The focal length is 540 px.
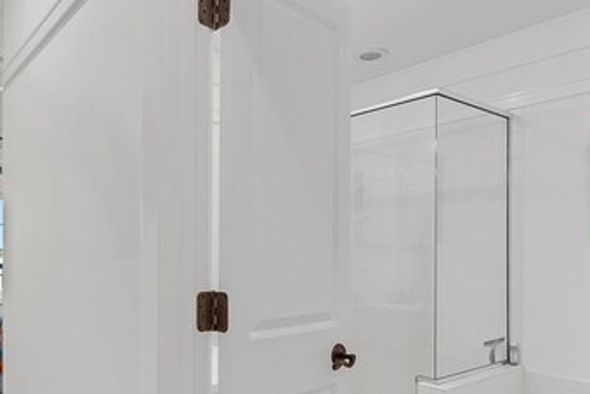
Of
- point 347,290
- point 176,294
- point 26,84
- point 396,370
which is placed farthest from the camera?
point 396,370

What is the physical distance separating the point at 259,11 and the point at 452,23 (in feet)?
7.22

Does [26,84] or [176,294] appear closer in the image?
[176,294]

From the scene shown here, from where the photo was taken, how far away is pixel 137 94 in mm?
1343

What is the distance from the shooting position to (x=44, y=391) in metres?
2.00

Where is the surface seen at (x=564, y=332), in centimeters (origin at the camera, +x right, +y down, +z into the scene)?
(146, 75, 325)

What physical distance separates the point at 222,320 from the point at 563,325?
261cm

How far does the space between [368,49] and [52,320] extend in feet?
8.57

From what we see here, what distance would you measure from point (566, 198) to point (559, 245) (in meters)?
0.26

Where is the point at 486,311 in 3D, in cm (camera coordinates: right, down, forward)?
(113, 69, 346)

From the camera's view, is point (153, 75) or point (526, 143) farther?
point (526, 143)

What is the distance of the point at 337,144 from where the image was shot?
5.51ft

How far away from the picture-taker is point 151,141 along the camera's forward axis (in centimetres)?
125

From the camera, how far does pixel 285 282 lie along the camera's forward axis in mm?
1450

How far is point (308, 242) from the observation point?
60.6 inches

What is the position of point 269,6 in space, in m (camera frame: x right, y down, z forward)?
(-0.07, -0.50, 1.45)

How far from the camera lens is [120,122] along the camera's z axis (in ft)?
4.73

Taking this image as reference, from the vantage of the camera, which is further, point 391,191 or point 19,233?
point 391,191

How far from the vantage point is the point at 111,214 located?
1489 millimetres

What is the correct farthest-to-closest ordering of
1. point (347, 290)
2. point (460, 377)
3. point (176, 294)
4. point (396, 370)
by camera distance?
point (396, 370)
point (460, 377)
point (347, 290)
point (176, 294)

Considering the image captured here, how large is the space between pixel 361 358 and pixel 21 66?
288 centimetres

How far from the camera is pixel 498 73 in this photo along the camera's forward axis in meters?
3.57

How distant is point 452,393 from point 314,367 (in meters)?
1.62
